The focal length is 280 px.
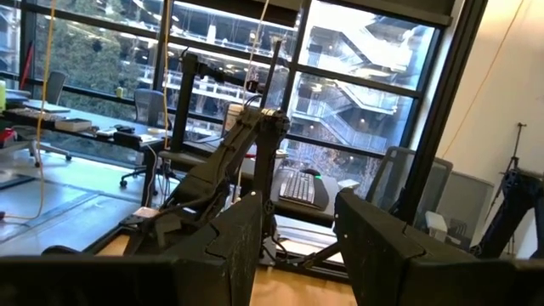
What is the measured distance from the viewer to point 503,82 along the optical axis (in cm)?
296.9

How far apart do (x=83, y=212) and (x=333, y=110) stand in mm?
2939

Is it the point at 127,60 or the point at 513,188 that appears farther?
the point at 127,60

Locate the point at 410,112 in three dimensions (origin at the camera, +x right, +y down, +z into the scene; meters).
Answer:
(1.775, -0.566, 3.591)

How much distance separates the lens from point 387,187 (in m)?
2.265

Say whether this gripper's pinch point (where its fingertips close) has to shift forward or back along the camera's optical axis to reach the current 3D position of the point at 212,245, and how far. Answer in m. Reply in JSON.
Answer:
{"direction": "back", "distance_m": 0.046}

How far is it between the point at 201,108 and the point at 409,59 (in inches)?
106.88

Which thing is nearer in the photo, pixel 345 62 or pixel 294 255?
pixel 294 255

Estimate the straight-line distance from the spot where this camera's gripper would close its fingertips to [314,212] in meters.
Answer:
0.988

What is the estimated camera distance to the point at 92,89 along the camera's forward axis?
344.5cm

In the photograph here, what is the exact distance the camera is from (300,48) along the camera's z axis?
3.439 meters

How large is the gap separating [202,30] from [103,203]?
228.6cm

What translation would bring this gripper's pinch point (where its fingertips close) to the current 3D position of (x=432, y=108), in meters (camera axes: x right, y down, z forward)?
(0.376, -0.135, 0.560)

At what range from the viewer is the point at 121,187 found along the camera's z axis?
3159mm

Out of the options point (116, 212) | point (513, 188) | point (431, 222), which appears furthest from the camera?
point (116, 212)

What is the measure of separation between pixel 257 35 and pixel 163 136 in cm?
185.6

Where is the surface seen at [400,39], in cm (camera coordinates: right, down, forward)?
(158.4, -146.1, 343.4)

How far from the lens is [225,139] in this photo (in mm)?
535

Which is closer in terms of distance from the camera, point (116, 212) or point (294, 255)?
point (294, 255)

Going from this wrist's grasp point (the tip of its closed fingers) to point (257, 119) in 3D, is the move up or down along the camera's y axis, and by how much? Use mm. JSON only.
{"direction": "up", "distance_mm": 94}

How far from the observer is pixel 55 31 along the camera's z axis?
3.317 meters

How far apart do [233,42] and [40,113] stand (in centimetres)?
216.4

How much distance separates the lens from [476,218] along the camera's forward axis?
213.0 centimetres

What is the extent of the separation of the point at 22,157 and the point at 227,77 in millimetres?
3480

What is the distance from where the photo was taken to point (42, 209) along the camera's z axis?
7.940 ft

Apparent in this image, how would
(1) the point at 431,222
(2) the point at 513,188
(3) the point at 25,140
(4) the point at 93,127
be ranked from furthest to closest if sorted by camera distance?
(3) the point at 25,140
(4) the point at 93,127
(1) the point at 431,222
(2) the point at 513,188

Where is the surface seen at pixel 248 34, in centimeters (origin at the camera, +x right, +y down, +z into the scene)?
(-32.1, -150.1, 339.6)
